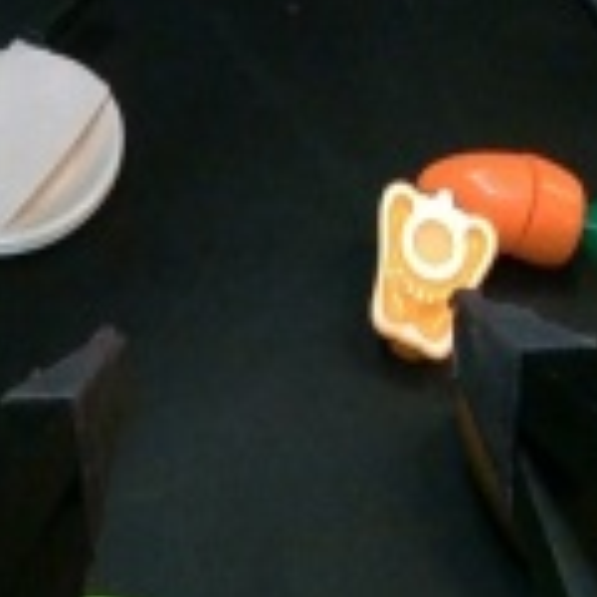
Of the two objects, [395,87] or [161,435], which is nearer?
[161,435]

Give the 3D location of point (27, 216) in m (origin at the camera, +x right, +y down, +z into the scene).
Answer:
(-0.122, -0.028, 0.347)

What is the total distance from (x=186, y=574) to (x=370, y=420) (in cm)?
8.9

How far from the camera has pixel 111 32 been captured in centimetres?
43.4

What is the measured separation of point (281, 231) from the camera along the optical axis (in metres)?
0.373

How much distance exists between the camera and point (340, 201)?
1.273 ft

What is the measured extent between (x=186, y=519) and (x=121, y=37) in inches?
9.01

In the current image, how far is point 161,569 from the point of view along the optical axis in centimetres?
28.4

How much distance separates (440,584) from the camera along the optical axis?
293mm

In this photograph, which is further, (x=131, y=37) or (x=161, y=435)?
(x=131, y=37)

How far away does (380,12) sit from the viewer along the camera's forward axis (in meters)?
0.470

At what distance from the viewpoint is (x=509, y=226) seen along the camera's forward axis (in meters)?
0.344

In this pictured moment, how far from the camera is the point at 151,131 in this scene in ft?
1.301

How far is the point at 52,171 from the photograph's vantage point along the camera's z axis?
1.176 feet

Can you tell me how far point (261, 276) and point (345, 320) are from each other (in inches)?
1.64

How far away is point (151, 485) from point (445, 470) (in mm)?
116

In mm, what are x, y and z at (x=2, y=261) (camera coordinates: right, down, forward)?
(-132, -13, 344)

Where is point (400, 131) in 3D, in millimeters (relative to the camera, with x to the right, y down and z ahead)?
(55, -68, 419)

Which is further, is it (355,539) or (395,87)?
(395,87)

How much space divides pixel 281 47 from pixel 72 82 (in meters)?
0.122

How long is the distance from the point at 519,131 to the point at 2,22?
29.2cm
